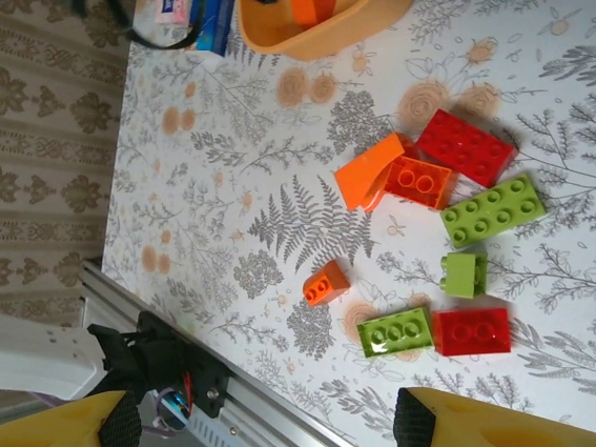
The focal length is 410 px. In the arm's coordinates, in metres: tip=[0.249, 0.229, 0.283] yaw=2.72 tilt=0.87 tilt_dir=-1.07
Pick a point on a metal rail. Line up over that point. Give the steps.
Metal rail: at (270, 410)
Spot straight below the gripper: (523, 309)
Offset right in the picture ≈ -0.249 m
Offset up in the picture ≈ -0.125 m
Picture right, in the arm's axes = (cos(yaw), sin(yaw)) = (cos(2.72), sin(2.72)) = (-0.912, 0.409)
Picture up, in the arm's axes = (-sin(yaw), cos(yaw)) = (-0.409, -0.912)
Move = offset right · picture right + offset up · picture up = -0.249 · (-0.912, 0.409) + (-0.125) · (-0.409, -0.912) = (0.278, 0.012) m
New position = tip + move = (0.249, 0.229) + (0.278, 0.012) = (0.527, 0.241) m
Length of the move = √(0.278² + 0.012²) = 0.278 m
Lined up to begin with (within 0.02 m)? 0.278 ≥ 0.02, so no
